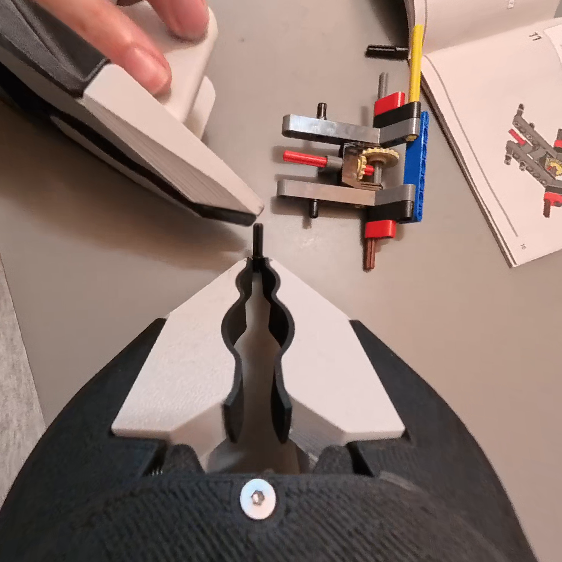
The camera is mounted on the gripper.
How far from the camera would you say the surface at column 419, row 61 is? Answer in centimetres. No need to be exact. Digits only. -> 16
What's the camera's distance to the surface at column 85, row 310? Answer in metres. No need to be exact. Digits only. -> 0.14
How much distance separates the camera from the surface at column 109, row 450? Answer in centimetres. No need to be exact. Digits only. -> 6
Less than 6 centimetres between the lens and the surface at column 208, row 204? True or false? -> false
